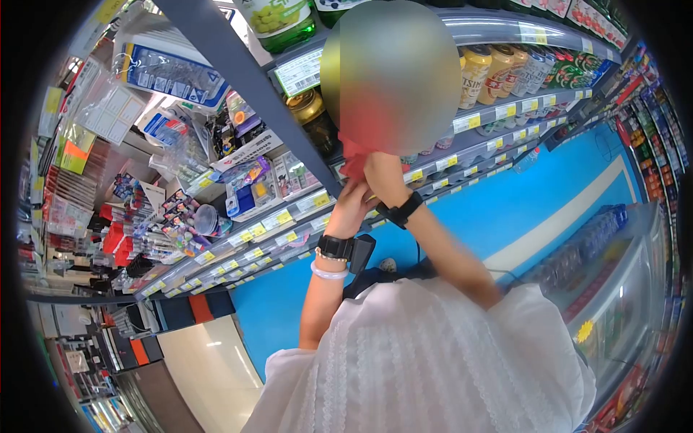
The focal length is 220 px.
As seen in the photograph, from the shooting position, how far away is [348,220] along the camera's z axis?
0.38m

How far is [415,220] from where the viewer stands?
14.02 inches

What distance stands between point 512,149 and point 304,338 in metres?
1.30

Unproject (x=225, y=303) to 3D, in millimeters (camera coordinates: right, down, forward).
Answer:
(-1075, 651, 1490)

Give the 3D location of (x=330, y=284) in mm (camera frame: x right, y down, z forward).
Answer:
(-50, 111, 392)

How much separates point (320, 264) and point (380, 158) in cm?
20.7

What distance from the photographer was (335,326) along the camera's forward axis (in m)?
0.30

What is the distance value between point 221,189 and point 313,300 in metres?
0.43

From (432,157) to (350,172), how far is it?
39.3 cm

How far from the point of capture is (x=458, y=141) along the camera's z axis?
660 millimetres

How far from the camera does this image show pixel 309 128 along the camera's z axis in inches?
12.90

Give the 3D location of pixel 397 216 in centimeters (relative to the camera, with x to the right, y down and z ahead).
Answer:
(6.6, -1.2, 36.4)

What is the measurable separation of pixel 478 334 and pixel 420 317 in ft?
0.26

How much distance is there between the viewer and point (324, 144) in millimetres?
405

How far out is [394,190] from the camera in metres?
0.35

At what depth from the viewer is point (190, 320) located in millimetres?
1032

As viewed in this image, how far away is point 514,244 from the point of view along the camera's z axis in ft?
6.59
